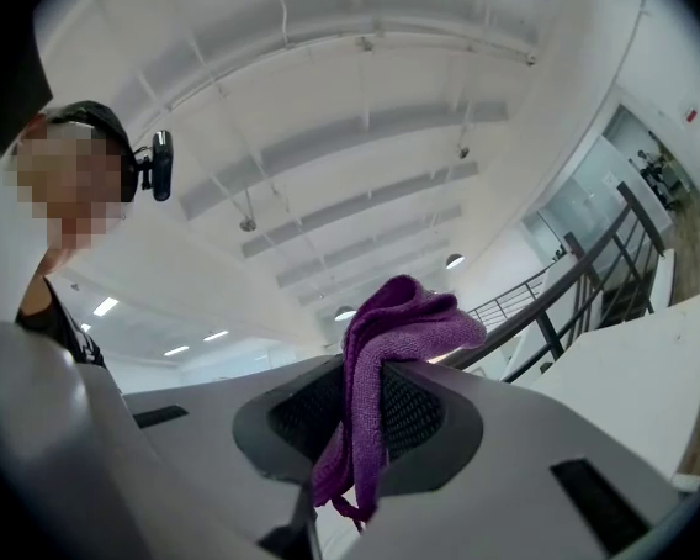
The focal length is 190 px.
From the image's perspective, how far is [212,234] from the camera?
288.8 cm

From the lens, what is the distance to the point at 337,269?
18.048 feet

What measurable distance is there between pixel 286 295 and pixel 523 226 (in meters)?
6.717

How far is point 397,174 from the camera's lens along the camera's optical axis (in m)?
3.296

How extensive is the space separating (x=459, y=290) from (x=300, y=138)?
8.044 m

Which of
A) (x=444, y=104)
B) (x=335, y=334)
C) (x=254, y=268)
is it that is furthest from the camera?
(x=335, y=334)

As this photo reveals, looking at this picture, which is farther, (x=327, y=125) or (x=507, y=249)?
(x=507, y=249)

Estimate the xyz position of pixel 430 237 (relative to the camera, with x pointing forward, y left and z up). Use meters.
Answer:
(5.692, -2.656, 1.388)

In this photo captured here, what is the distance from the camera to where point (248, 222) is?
82.04 inches

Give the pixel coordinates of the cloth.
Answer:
(393, 326)

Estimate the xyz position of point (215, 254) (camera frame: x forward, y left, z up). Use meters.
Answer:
(2.995, 2.467, 0.427)

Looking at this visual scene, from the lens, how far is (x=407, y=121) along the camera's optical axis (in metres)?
2.237

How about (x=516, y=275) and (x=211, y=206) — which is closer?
(x=211, y=206)

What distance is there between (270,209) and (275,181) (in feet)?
2.178

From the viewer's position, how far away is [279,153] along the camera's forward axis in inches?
85.83

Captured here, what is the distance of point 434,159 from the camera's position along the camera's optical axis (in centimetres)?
316.1

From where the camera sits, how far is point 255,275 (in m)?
4.147

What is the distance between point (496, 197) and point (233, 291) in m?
6.499
